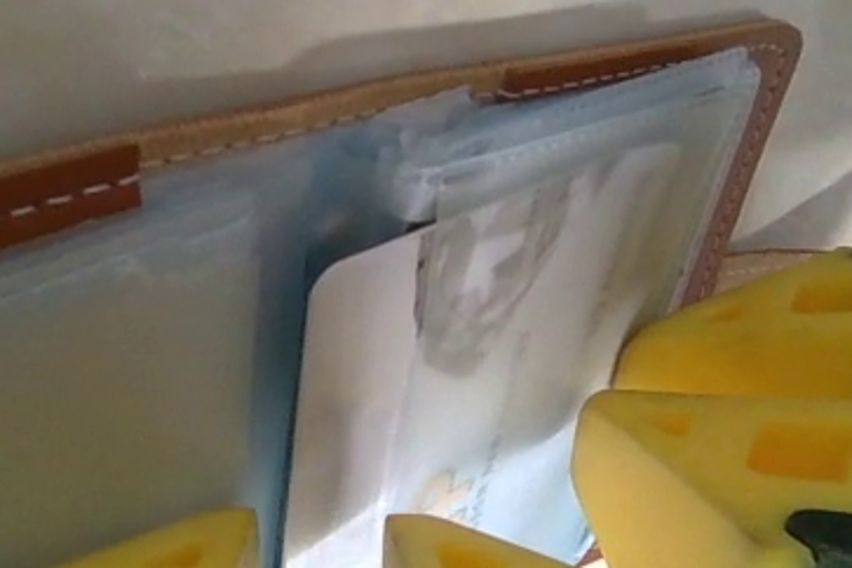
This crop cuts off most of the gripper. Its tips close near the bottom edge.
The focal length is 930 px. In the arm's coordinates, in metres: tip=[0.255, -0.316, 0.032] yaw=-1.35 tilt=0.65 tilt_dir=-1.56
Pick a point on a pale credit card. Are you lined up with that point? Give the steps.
Pale credit card: pixel (390, 400)
Where the gripper would land, going straight down: (309, 539)
Offset right in the picture: about 0.010 m
Offset up in the picture: about 0.014 m
Picture right, in the arm's axes = (cos(yaw), sin(yaw)) = (cos(-1.35), sin(-1.35)) = (0.219, -0.976)
Picture up, in the arm's axes = (-sin(yaw), cos(yaw)) = (0.976, 0.219)
Move = offset right * picture right + offset up * picture up = 0.010 * (0.219, -0.976) + 0.014 * (0.976, 0.219) = (0.016, -0.007) m
Goal = tip + move = (0.255, -0.316) + (0.016, -0.007) = (0.271, -0.323) m
Distance to move = sqrt(0.016^2 + (-0.007)^2) = 0.017 m
Lined up (within 0.02 m)? 0.017 < 0.02, so yes
